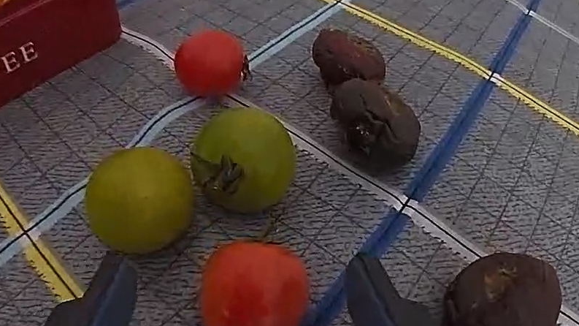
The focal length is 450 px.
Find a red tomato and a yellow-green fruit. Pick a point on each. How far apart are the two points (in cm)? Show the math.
Red tomato: pixel (252, 300), depth ≈ 11.6 cm
Yellow-green fruit: pixel (139, 194), depth ≈ 13.5 cm
Offset in the image plane ≈ 4.3 cm
Depth offset = 13.5 − 11.6 = 1.9 cm
Straight-line distance = √(offset in the image plane² + depth offset²) = √(4.3² + 1.9²) = 4.7 cm
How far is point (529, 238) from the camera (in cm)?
15.1
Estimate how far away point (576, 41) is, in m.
0.250
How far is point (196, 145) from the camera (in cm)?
15.3
